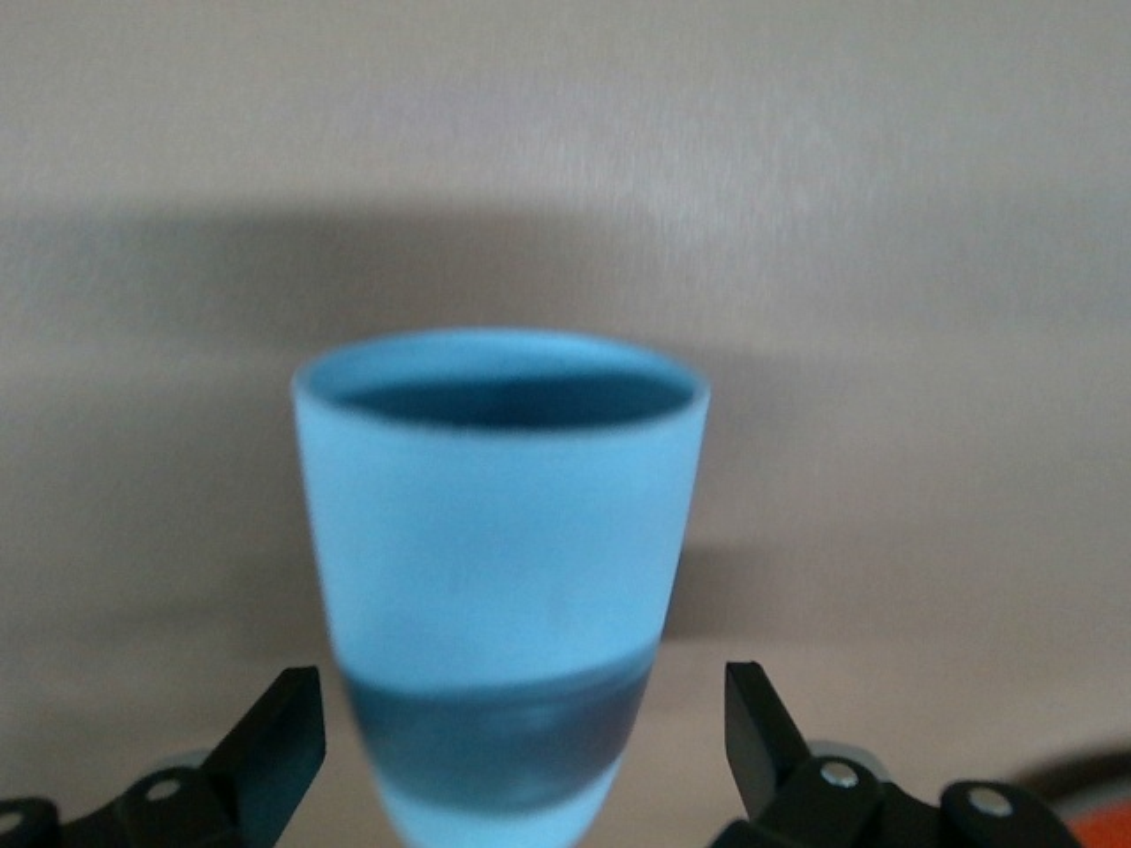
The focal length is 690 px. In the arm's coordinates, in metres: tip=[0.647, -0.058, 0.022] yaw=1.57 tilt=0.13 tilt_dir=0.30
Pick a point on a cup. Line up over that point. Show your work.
Cup: pixel (500, 476)
Where the gripper would land: (524, 675)
Error right in the image ≈ -0.001 m
Error up in the image ≈ 0.067 m
Image right, in the arm's axes = (cos(yaw), sin(yaw)) = (cos(1.57), sin(1.57)) = (0.001, 1.000)
Image up, in the arm's axes = (-sin(yaw), cos(yaw)) = (-1.000, 0.001)
Move = error right × image right + error up × image up = -0.001 × (0.001, 1.000) + 0.067 × (-1.000, 0.001) = (-0.067, -0.001) m
Goal = tip + move = (0.647, -0.058) + (-0.067, -0.001) = (0.580, -0.059) m
Length of the move = √((-0.067)² + (-0.001)²) = 0.067 m
Lined up to begin with (within 0.02 m)? 0.067 ≥ 0.02, so no
